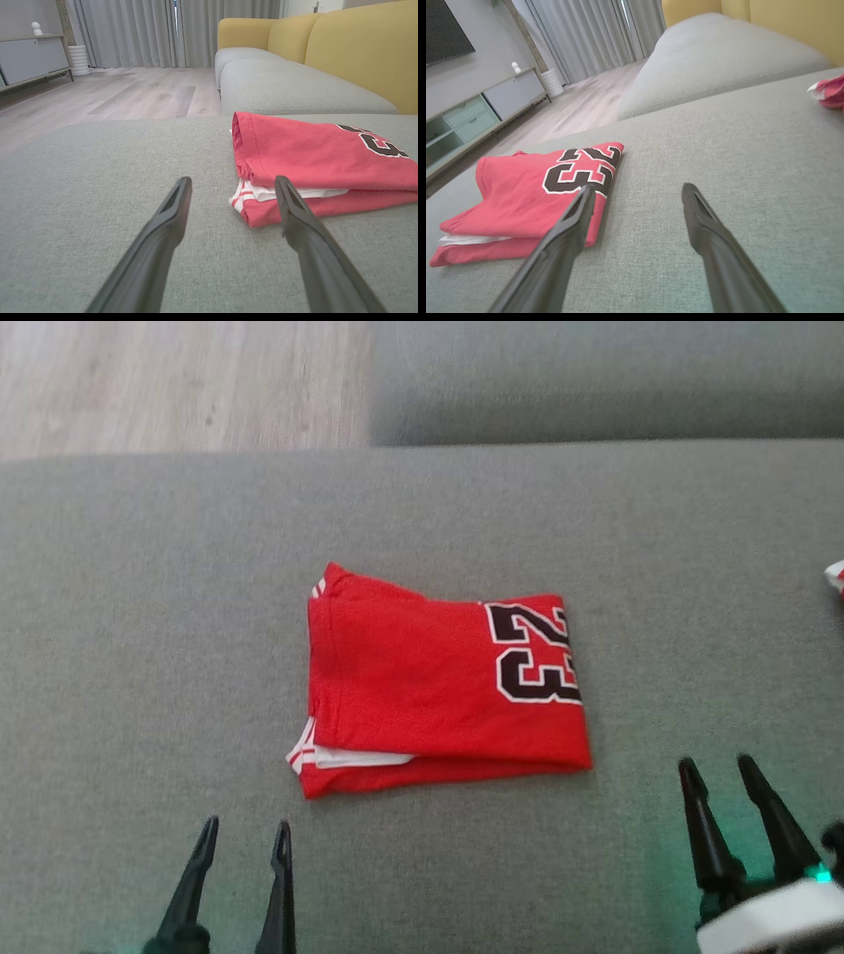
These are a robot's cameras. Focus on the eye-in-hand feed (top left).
Measure the straight-line distance from the point at (410,12) to the low cabinet near (5,61). Use m. Return JSON. -> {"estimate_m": 2.58}
Measure the straight-line distance from the point at (269,222) to the point at (181,44). Use m. Return JSON. -> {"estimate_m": 3.74}
Measure the straight-line distance from the point at (95,77) to the point at (48,109). Use m. Return JSON. -> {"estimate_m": 1.35}
Measure the straight-line distance from the point at (73,16) to the point at (263,213). Use m. Return JSON. -> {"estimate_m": 4.27}
In this picture, how far from the camera is the point at (269,222), in m? Return JSON. -> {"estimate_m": 0.18}
How far off is the low cabinet near (5,61) from whoever took this picture, in m? Return JSON. -> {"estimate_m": 1.79}
Find out if the point at (263,213) is farther than 0.4 metres from the camera
Return JSON. -> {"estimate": false}
